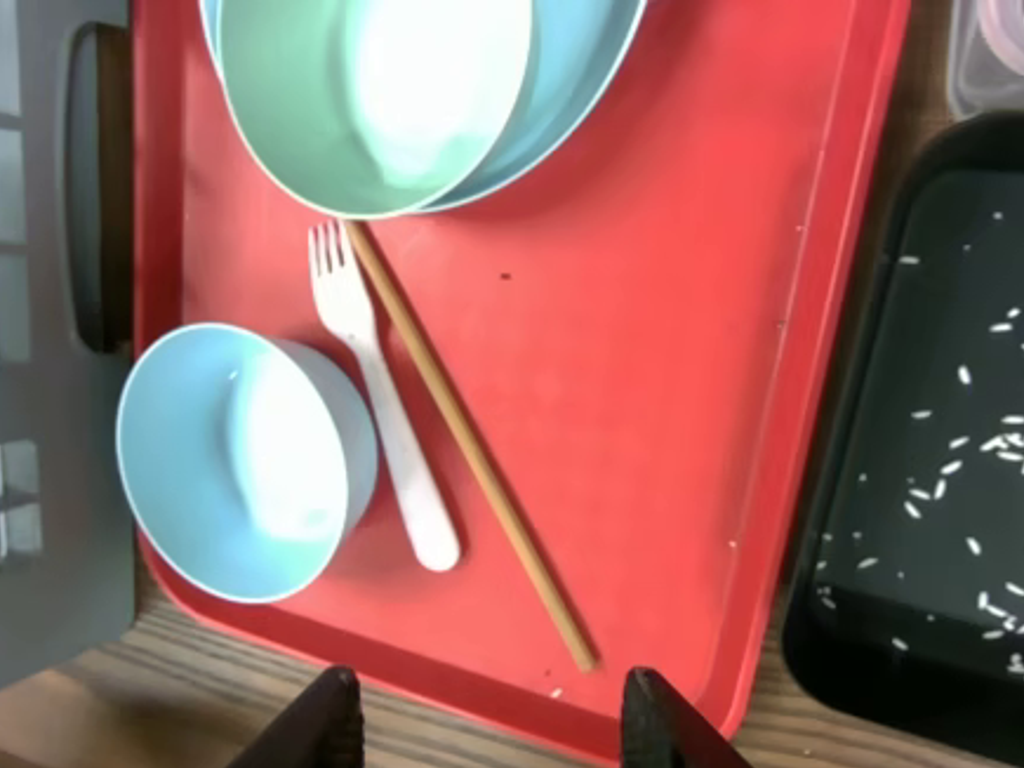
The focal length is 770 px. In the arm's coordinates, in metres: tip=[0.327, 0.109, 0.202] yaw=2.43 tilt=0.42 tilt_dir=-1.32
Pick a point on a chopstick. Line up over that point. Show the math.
Chopstick: at (389, 293)
Spot straight below the gripper: (683, 415)
Error right in the picture ~ -0.119 m
Error up in the picture ~ 0.044 m
Picture right, in the arm's axes = (cos(yaw), sin(yaw)) = (cos(2.43), sin(2.43)) = (-0.757, 0.653)
Picture up, in the arm's axes = (-sin(yaw), cos(yaw)) = (-0.653, -0.757)
Move = error right * picture right + error up * picture up = -0.119 * (-0.757, 0.653) + 0.044 * (-0.653, -0.757) = (0.061, -0.111) m
New position = tip + move = (0.327, 0.109) + (0.061, -0.111) = (0.388, -0.002) m
Length of the move = sqrt(0.061**2 + (-0.111)**2) = 0.127 m
Lined up already (within 0.02 m)? 0.127 >= 0.02, so no
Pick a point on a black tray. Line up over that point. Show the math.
Black tray: at (938, 691)
Spot straight below the gripper: (683, 415)
Error right in the picture ~ 0.093 m
Error up in the picture ~ -0.091 m
Picture right, in the arm's axes = (cos(yaw), sin(yaw)) = (cos(2.43), sin(2.43)) = (-0.757, 0.653)
Picture up, in the arm's axes = (-sin(yaw), cos(yaw)) = (-0.653, -0.757)
Move = error right * picture right + error up * picture up = 0.093 * (-0.757, 0.653) + (-0.091) * (-0.653, -0.757) = (-0.011, 0.130) m
New position = tip + move = (0.327, 0.109) + (-0.011, 0.130) = (0.316, 0.239) m
Length of the move = sqrt((-0.011)**2 + 0.130**2) = 0.130 m
Lined up already (within 0.02 m)? 0.130 >= 0.02, so no
